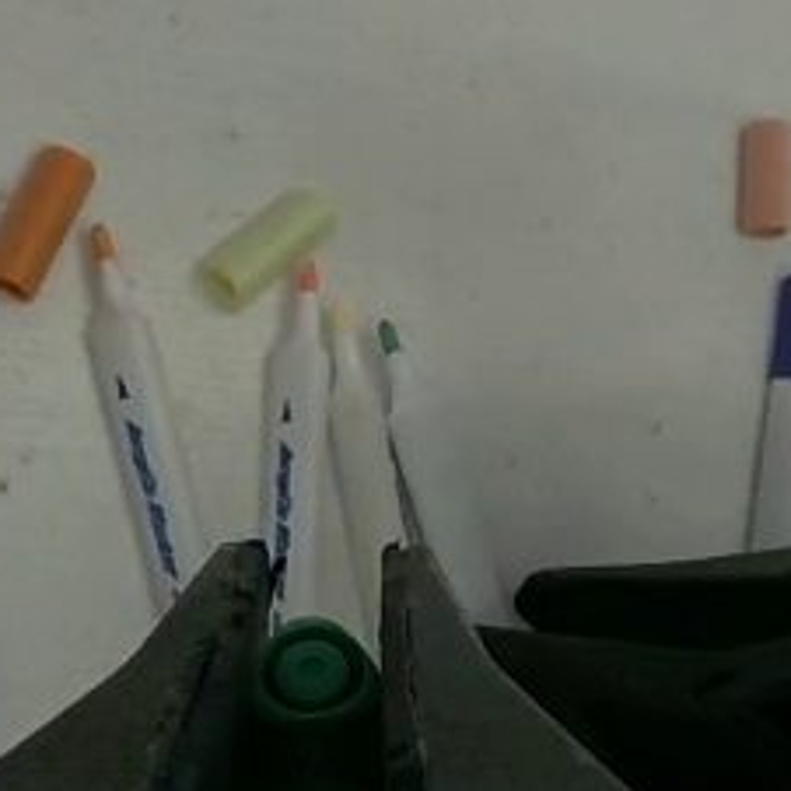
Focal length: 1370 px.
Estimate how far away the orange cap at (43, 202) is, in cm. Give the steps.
True span ~ 3.1 cm
Endpoints: (1, 290), (69, 152)
Span in the image = sqrt((69 - 1)**2 + (290 - 152)**2) = 154 px
Depth = focal length * true span / span in the image = 1370 * 3.1 / 154 = 27.6 cm
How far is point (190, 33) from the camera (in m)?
0.30
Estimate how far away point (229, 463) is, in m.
0.29
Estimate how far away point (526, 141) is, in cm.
33.7
